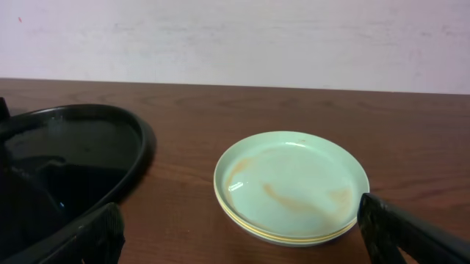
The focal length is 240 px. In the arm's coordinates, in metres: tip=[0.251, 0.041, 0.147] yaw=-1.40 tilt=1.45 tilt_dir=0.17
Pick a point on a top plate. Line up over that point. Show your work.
Top plate: pixel (294, 183)
Where the gripper would land: below the picture
Error right in the picture ~ 0.075 m
Error up in the picture ~ 0.168 m
Picture right, in the arm's axes = (cos(yaw), sin(yaw)) = (cos(-1.40), sin(-1.40)) = (0.170, -0.985)
Picture up, in the arm's axes = (-sin(yaw), cos(yaw)) = (0.985, 0.170)
Move = error right * picture right + error up * picture up = 0.075 * (0.170, -0.985) + 0.168 * (0.985, 0.170) = (0.178, -0.045) m
New position = tip + move = (0.251, 0.041) + (0.178, -0.045) = (0.429, -0.004) m
Distance to move = sqrt(0.178**2 + (-0.045)**2) = 0.184 m
Already lined up (within 0.02 m)? 0.184 >= 0.02, so no
